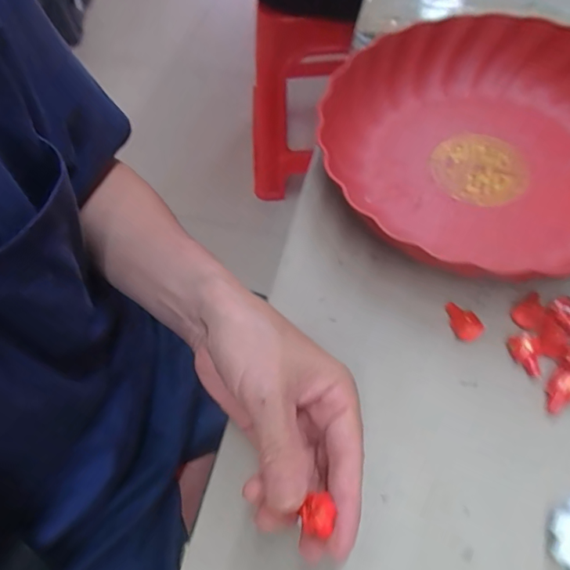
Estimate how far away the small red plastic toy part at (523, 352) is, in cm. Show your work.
Opposite edges: (528, 332), (528, 375)
True span ≈ 2.6 cm
Span in the image = 375 - 332 = 43 px
Focal length ≈ 460 px
Distance from the camera = focal length · true span / span in the image = 460 · 2.6 / 43 = 27.8 cm
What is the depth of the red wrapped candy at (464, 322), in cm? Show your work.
Opposite edges: (450, 302), (475, 339)
True span ≈ 2.9 cm
Span in the image = √((475 - 450)² + (339 - 302)²) = 45 px
Distance from the camera = focal length · true span / span in the image = 460 · 2.9 / 45 = 29.6 cm
